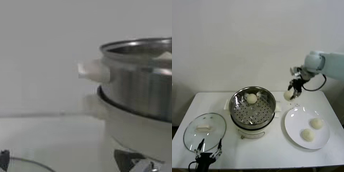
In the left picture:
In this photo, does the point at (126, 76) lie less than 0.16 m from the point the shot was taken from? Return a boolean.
false
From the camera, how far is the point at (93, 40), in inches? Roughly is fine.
Close to 28 in.
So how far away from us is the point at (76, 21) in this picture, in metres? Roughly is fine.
It's about 0.69 m away.
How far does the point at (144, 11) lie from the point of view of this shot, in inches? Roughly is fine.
About 28 in from the camera.
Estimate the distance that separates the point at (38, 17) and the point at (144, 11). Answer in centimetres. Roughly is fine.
Around 27 cm.
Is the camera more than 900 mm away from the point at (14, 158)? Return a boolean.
false
